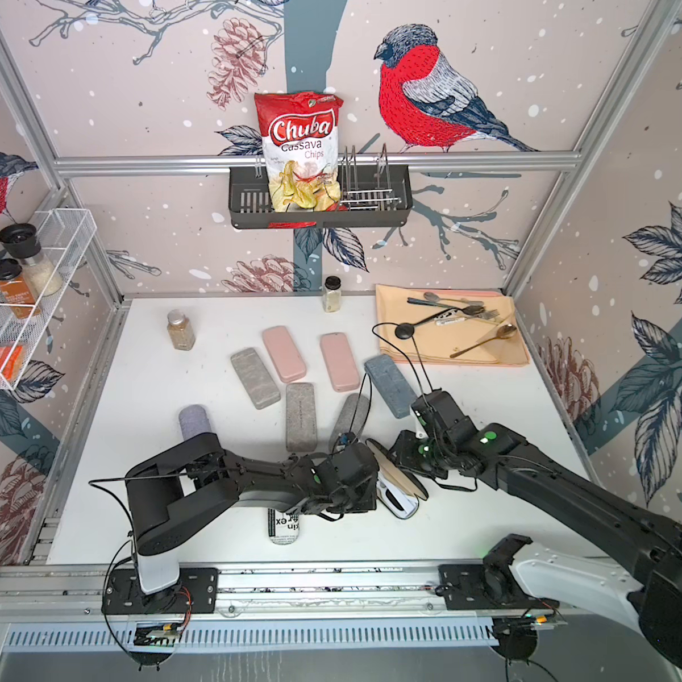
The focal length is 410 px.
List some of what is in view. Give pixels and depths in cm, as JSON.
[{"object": "black ladle spoon", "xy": [404, 330], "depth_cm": 113.4}, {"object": "iridescent cutlery piece", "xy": [410, 298], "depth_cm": 121.6}, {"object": "white patterned cutlery handle", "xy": [450, 317], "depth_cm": 116.4}, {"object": "silver spoon", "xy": [431, 295], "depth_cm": 121.4}, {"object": "gold spoon", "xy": [507, 329], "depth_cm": 111.5}, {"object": "small jar at back", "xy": [333, 298], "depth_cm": 114.8}]
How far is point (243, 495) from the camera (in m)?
0.501
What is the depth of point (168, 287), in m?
1.255
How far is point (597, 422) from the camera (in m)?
0.935
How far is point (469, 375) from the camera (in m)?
1.057
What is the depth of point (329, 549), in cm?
80.1
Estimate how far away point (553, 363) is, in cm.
109.2
